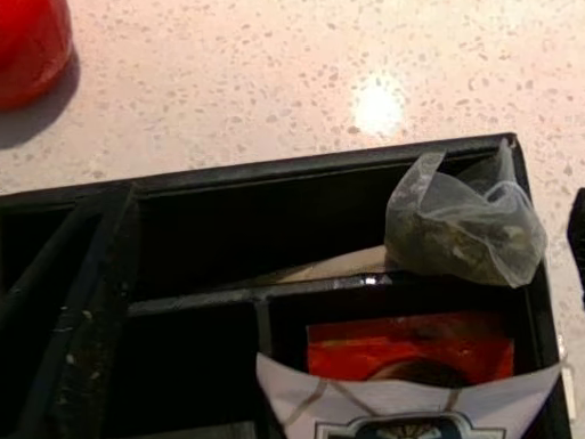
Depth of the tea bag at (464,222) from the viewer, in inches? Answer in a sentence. The camera is separated from the tea bag at (464,222) by 7.7 in.
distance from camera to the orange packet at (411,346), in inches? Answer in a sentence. Along the camera's viewing axis, the orange packet at (411,346) is 8.4 in out.
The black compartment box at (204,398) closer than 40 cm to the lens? Yes.
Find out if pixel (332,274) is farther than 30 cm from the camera No.
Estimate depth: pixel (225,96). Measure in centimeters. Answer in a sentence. Pixel (225,96) is at a depth of 33.8 cm.
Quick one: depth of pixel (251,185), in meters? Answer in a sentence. The z-distance from the camera to pixel (251,185) is 0.224 m.
